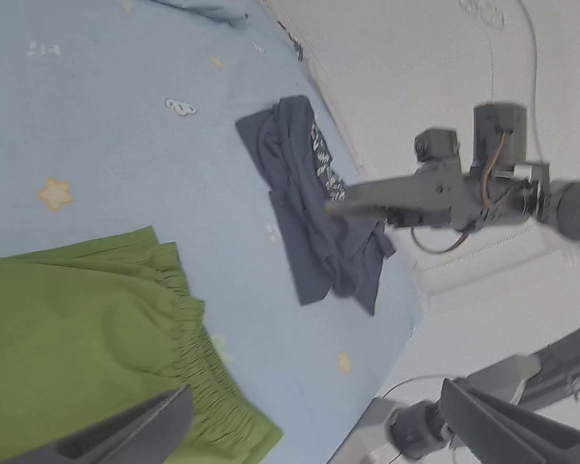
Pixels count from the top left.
Query: Give me the range from the camera to the spot at 368,17. (in centimetres)
Result: 70.9
Query: Distance of the spot at 112,206 from the lens? (in centimetres)
Result: 27.3
Query: Taking the spot at 167,382 as the reference, how far behind it is the spot at 379,421 in depth? (in centimetres)
Result: 13.5
Query: What's the depth of the spot at 265,203 in this frame? (in centimetres)
Result: 44.7
